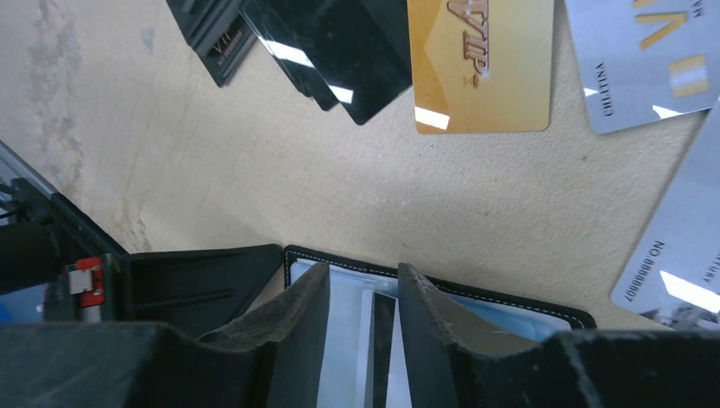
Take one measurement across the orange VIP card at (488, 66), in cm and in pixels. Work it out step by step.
Actual size ≈ 5.4 cm
Edges: (412, 66), (550, 66)
Size in pixels = 550 - 412 = 138 px
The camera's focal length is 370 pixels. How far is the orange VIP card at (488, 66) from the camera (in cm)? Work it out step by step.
Distance = focal length · actual size / size in pixels = 370 · 5.4 / 138 = 14.5 cm
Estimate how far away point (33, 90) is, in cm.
35.6
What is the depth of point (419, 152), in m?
0.17
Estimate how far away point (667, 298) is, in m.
0.13
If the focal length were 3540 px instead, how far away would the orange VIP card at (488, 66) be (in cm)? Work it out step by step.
Distance = focal length · actual size / size in pixels = 3540 · 5.4 / 138 = 138.5 cm
